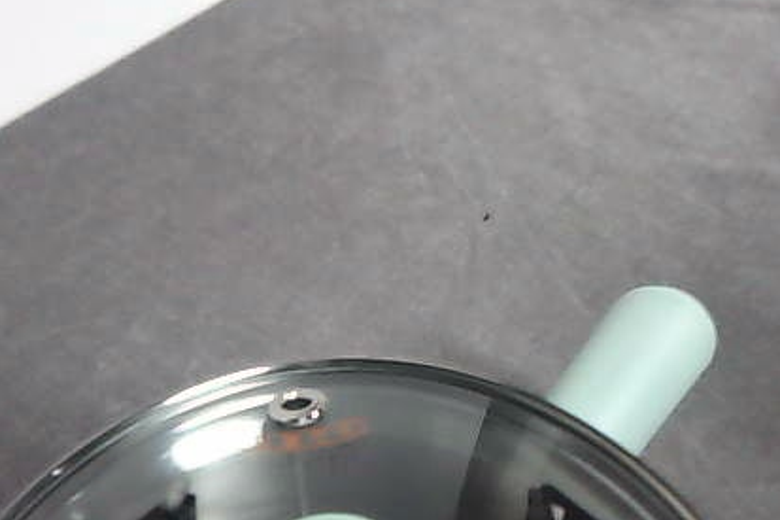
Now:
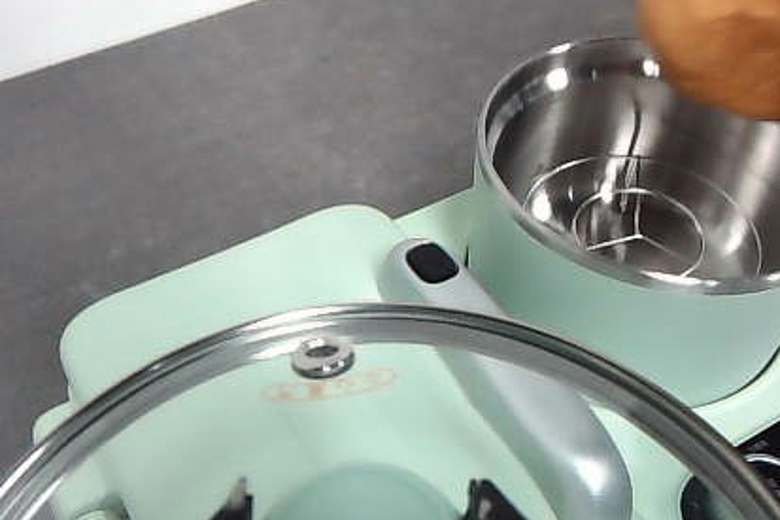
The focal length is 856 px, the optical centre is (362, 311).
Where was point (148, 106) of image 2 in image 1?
out of view
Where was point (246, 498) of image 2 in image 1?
on the gripper
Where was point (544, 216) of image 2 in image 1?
out of view
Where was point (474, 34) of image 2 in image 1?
[44, 285]
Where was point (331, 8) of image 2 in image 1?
out of view
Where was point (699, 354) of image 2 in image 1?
out of view
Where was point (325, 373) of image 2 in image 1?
moved
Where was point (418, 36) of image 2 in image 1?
out of view
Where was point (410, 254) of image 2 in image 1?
out of view
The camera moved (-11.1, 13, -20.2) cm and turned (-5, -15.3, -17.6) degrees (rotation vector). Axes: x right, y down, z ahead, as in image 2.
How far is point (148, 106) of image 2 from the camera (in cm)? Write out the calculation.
Same point in image 1: out of view, so can't triangulate
Depth ≈ 60.3 cm
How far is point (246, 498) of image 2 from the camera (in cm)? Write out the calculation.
Same point in image 1: it moves with the camera, so can't triangulate
Depth ≈ 11.7 cm
